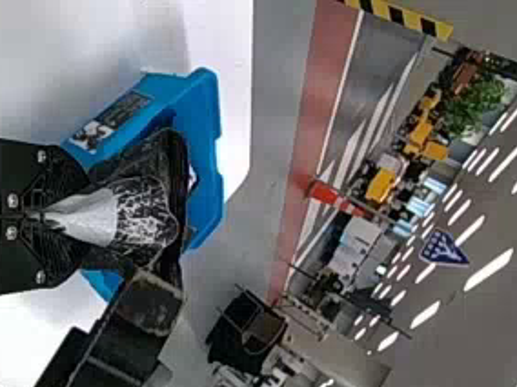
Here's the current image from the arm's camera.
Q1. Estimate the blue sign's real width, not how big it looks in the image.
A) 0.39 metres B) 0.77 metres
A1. A

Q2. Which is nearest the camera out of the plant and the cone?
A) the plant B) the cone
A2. B

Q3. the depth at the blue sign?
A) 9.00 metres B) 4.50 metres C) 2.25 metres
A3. B

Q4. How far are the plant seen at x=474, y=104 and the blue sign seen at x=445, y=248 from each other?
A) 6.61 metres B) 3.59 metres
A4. A

